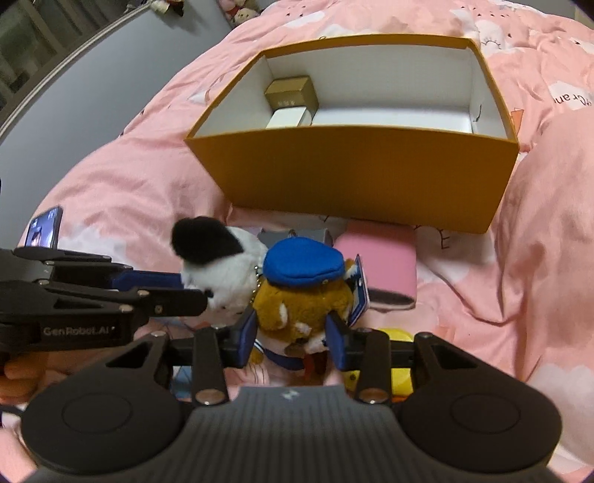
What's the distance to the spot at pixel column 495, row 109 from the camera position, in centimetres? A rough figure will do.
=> Looks like 18 centimetres.
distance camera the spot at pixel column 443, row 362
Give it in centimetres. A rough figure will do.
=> Close to 7 centimetres.
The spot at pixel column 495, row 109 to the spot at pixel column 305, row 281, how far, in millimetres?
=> My estimate is 230 millimetres.
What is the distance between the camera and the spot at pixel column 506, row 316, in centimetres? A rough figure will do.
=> Approximately 18 centimetres.
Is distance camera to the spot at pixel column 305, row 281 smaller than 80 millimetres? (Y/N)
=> N
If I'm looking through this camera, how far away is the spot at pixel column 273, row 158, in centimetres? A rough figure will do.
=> About 24 centimetres.
